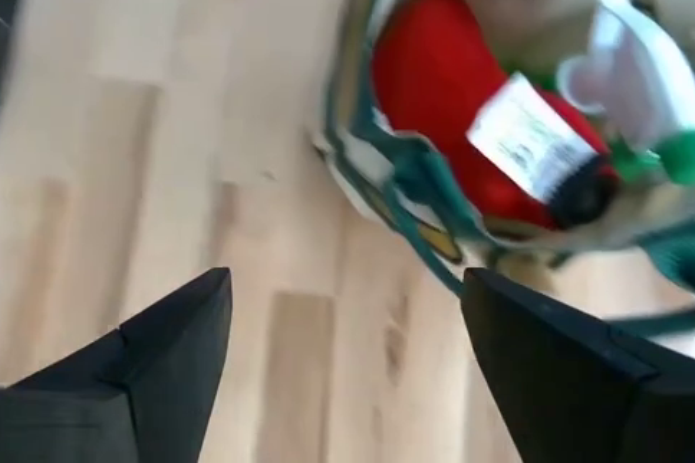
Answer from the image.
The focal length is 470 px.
Looking at this frame, should the TCP go left to align with the green spray bottle at x=648, y=97? (Y/N)
Answer: N
how far is the green spray bottle at x=648, y=97 in front of gripper along the direction its pointing
Use cm. Tell me briefly.
Answer: Roughly 7.1 centimeters.
How far up or down in the gripper frame must the TCP shift to be aligned with the green spray bottle at x=648, y=97 (cm)? Tell me briefly.
Answer: Looks like 3.4 centimeters up.
